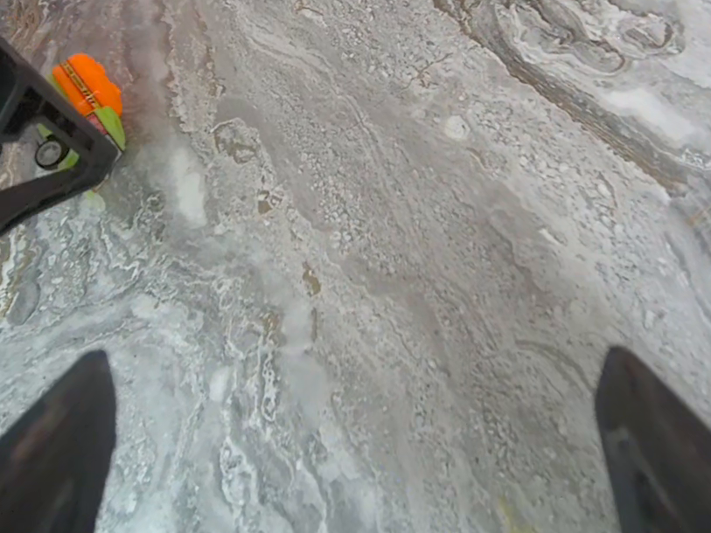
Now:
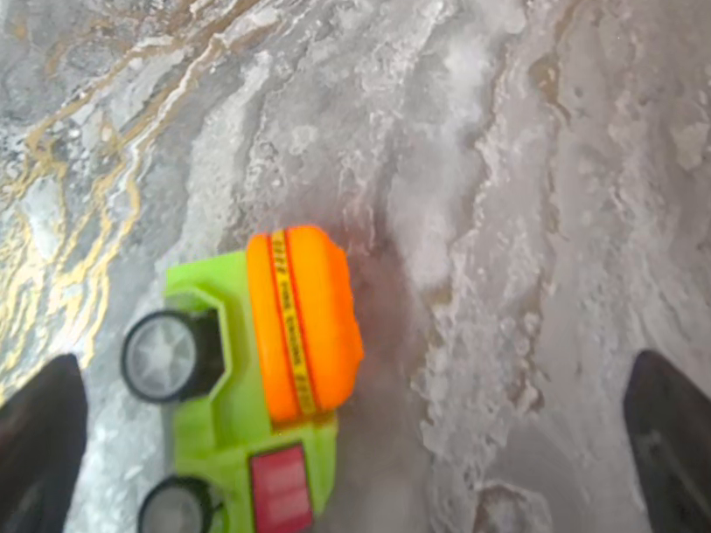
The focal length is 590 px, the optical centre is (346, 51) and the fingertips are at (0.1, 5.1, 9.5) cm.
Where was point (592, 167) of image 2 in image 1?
out of view
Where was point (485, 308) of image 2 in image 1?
[189, 72]
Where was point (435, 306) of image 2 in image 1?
[168, 83]
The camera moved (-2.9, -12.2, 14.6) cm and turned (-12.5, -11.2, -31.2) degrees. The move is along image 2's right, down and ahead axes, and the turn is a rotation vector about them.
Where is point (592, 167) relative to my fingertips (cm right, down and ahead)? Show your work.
In image 1: out of view, so can't triangulate
Estimated depth ≈ 13.1 cm
Right of the camera ≈ 5.5 cm
Down from the camera ≈ 2.4 cm
Offset = (right, down, depth) − fingertips = (5.5, 2.4, 13.1) − (0.1, 5.1, 9.5) = (5.4, -2.7, 3.6) cm
Would closing now pinch that exact spot? no
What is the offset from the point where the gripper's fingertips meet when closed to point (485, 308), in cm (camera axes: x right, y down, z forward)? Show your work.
In image 1: (189, 72)
Lens distortion: small
Without the rotation = (189, 72) rotated by (12.5, 11.2, 31.2) degrees = (346, -105)
Disparity in y = -105 − 308 = -413 px
Pixels from centre = -105 − 51 = -156 px
Depth = (focal length × move down − pixels from centre × move ahead) / disparity = (590 × (-12.2) − (-156) × 14.6) / (-413) = (-7198 − (-2277.6)) / (-413) = -4920.4 / (-413) = 11.9 cm
Right of the camera ≈ 2.8 cm
Down from the camera ≈ 4.9 cm
Offset = (right, down, depth) − fingertips = (2.8, 4.9, 11.9) − (0.1, 5.1, 9.5) = (2.7, -0.2, 2.4) cm
Would closing now pinch that exact spot? no
